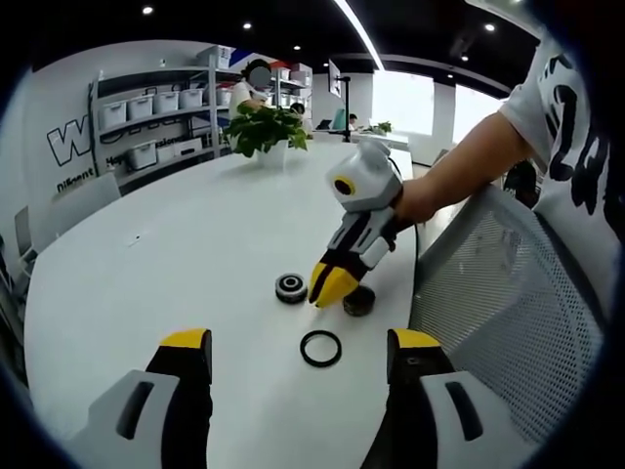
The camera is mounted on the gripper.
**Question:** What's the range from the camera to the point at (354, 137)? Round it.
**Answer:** 3.11 m

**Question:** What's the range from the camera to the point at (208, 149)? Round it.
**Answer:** 2.20 m

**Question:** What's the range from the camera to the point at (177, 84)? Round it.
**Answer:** 1.80 m

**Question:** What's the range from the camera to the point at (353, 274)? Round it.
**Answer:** 0.22 m

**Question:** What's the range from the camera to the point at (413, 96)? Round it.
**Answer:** 3.90 m

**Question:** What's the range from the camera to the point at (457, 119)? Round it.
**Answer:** 3.60 m

